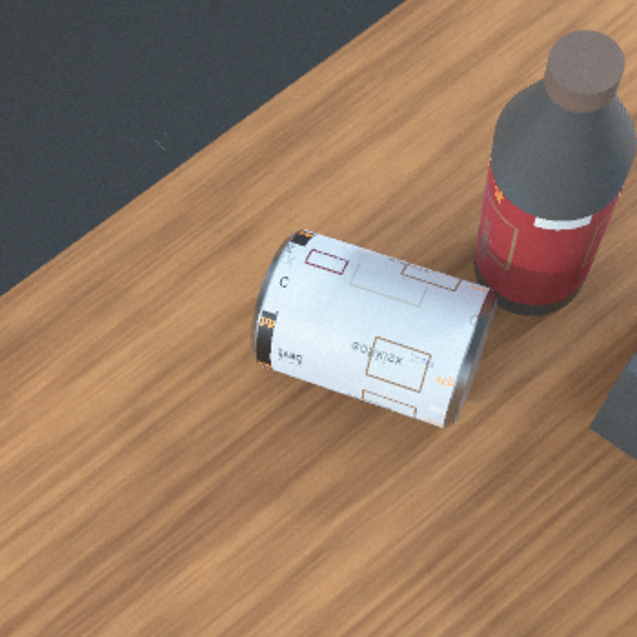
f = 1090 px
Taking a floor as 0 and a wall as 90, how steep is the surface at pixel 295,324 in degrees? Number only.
37
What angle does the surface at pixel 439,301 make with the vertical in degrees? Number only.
73
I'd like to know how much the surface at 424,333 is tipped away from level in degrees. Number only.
13
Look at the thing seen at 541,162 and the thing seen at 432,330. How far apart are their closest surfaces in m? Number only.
0.012
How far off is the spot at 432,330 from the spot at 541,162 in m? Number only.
0.096
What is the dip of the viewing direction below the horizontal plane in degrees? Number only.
67
